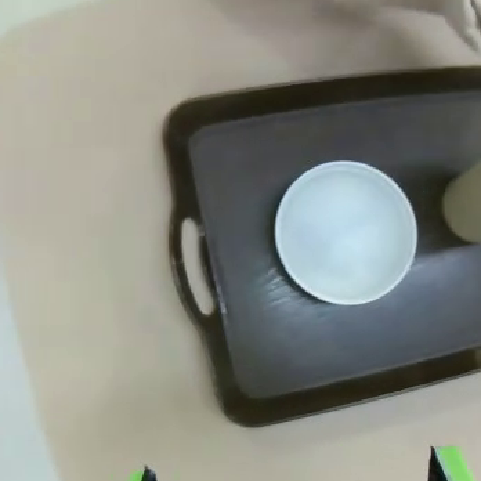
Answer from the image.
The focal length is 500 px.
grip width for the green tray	No green tray visible.
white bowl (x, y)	<347, 232>
